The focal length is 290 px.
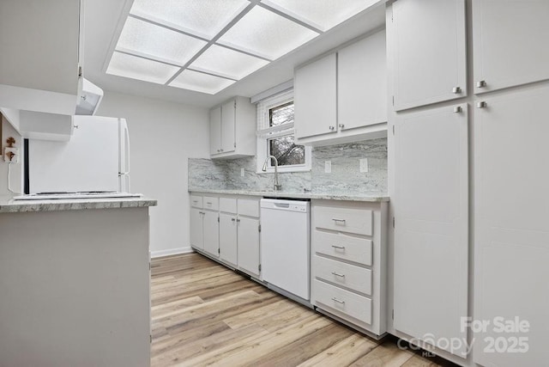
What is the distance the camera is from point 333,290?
2.12 metres

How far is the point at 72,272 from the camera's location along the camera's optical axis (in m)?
1.27

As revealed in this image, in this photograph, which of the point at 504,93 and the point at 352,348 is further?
the point at 352,348

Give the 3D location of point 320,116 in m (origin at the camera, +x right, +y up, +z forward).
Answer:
(0.42, 0.61, 2.61)

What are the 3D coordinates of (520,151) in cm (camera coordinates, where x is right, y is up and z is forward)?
(115, 15, 135)

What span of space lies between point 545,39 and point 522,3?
21cm

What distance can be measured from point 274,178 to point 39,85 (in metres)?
2.76

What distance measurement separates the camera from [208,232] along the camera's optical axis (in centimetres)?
386

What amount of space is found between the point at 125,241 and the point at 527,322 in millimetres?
1922

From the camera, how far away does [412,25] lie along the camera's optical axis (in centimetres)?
177

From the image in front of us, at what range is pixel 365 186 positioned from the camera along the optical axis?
101 inches

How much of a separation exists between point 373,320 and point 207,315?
1.24 meters

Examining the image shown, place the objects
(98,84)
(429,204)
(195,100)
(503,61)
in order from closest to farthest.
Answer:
(503,61)
(429,204)
(98,84)
(195,100)

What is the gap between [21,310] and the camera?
118 cm

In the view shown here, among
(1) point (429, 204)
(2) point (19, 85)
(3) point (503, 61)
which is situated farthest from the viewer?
(1) point (429, 204)

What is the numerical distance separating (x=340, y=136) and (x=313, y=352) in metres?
1.63

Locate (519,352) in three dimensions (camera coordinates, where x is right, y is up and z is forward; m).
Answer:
(1.17, -0.81, 1.38)

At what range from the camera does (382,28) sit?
2.12 meters

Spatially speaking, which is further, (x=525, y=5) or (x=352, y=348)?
(x=352, y=348)

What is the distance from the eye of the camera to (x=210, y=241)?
3.80 meters

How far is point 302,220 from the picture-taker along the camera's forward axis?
93.4 inches

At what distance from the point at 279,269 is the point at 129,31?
7.75ft

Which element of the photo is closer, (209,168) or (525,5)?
(525,5)
